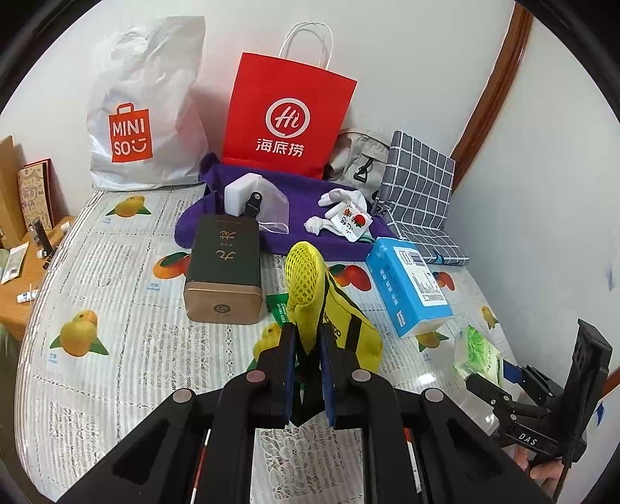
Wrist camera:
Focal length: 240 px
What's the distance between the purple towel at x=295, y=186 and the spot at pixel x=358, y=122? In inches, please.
roughly 11 in
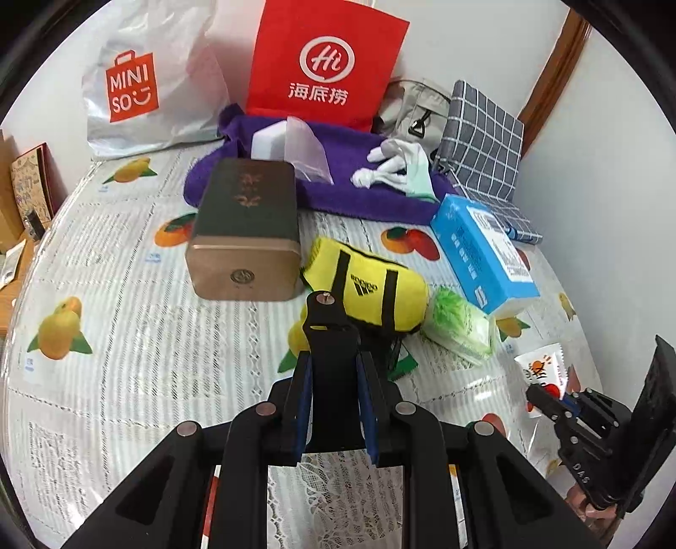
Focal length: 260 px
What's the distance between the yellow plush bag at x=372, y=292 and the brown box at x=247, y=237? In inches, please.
roughly 4 in
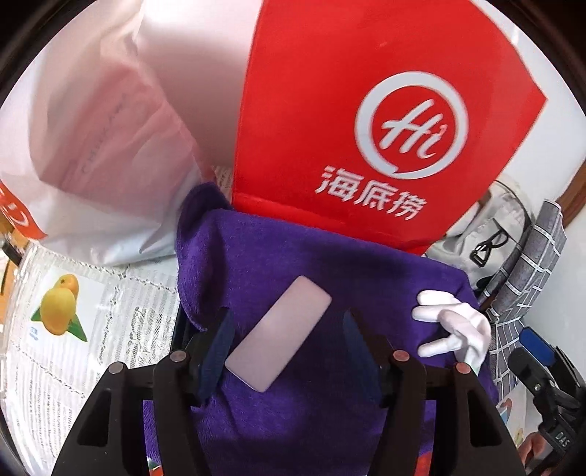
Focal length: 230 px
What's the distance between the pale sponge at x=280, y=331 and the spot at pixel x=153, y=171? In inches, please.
roughly 5 in
